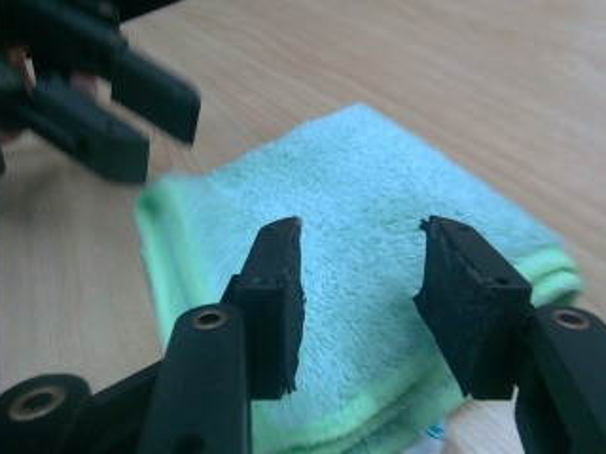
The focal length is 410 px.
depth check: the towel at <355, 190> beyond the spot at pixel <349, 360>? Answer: yep
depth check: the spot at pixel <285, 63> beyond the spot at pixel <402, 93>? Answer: yep
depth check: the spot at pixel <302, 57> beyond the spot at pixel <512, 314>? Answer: yep
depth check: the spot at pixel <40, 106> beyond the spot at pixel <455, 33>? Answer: nope
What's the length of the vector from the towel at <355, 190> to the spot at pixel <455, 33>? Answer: 19.4 cm
